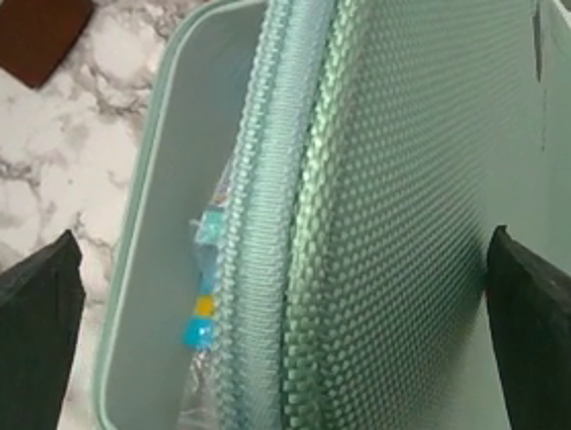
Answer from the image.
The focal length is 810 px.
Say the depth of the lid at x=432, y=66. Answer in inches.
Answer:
5.2 in
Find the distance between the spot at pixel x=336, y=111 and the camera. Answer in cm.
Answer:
10.7 cm
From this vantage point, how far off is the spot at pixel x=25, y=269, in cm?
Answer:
13.0 cm
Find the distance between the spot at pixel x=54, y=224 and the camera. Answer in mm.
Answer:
615 mm
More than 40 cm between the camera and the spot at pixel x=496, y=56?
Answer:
No
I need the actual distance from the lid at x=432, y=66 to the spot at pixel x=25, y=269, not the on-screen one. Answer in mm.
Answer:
74 mm
